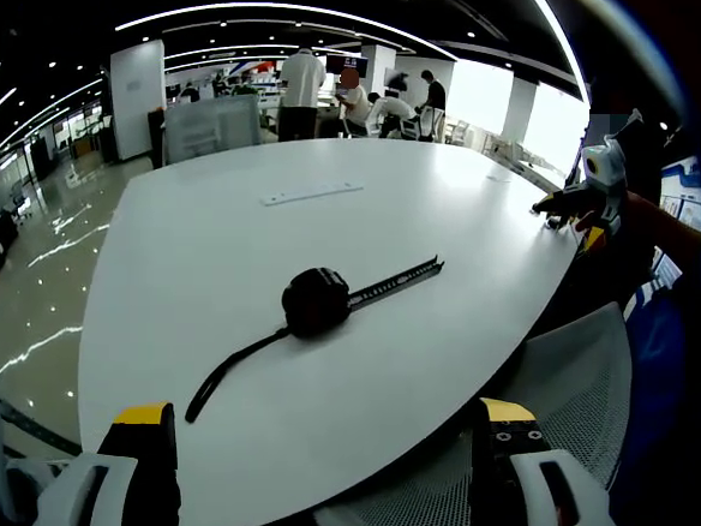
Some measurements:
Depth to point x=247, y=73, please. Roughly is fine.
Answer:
It's about 4182 millimetres away.
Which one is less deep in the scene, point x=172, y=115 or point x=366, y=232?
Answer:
Point x=366, y=232, I think.
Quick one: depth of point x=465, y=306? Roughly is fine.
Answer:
It's about 407 millimetres away.
